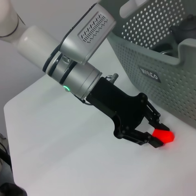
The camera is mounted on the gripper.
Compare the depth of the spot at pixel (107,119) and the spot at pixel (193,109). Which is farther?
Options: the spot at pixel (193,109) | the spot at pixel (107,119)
the spot at pixel (107,119)
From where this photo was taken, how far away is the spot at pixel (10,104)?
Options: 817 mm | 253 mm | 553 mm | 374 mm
817 mm
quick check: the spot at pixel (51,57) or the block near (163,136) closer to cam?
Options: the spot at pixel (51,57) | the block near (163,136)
the spot at pixel (51,57)
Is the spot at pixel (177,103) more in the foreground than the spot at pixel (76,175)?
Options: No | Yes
Yes
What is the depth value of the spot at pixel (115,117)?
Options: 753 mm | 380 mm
380 mm
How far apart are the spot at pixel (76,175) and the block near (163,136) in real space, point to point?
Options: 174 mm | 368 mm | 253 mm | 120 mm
174 mm
